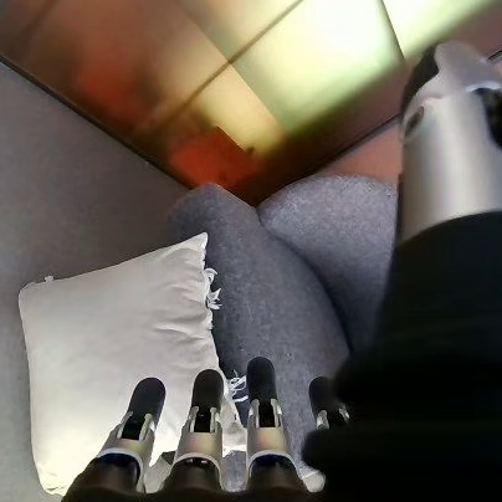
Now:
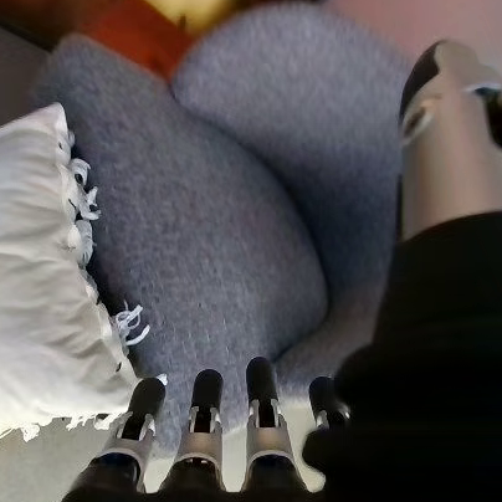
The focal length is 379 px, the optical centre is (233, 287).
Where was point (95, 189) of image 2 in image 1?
[219, 289]
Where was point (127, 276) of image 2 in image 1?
[238, 352]
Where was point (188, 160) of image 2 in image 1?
[272, 271]
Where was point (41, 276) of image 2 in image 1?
[196, 348]
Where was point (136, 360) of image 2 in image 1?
[242, 413]
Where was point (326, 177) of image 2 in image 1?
[358, 285]
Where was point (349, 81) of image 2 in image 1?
[384, 222]
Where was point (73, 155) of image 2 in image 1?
[206, 265]
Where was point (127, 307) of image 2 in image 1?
[237, 374]
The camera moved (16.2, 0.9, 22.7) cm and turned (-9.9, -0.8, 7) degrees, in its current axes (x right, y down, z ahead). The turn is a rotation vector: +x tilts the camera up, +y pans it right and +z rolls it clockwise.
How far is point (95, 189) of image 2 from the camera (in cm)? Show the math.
Match in image 1: (219, 289)
Lens distortion: small
With the camera's turn undone = (219, 289) rotated by (9.9, 0.8, -7) degrees = (220, 224)
Disparity in x = 220 - 95 = 125 px
Pixels from centre = 220 - 233 = -13 px
Depth = (focal length * move right - pixels from centre * move ahead) / disparity = (379 * 16.2 - (-13) * 22.7) / 125 = (6139.8 - (-295.1)) / 125 = 6434.9 / 125 = 51.5 cm
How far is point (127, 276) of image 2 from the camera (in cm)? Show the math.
Match in image 1: (238, 352)
Lens distortion: small
With the camera's turn undone = (238, 352) rotated by (9.9, 0.8, -7) degrees = (247, 285)
Disparity in x = 247 - 127 = 120 px
Pixels from centre = 247 - 233 = 14 px
Depth = (focal length * move right - pixels from centre * move ahead) / disparity = (379 * 16.2 - 14 * 22.7) / 120 = (6139.8 - 317.8) / 120 = 5822 / 120 = 48.5 cm
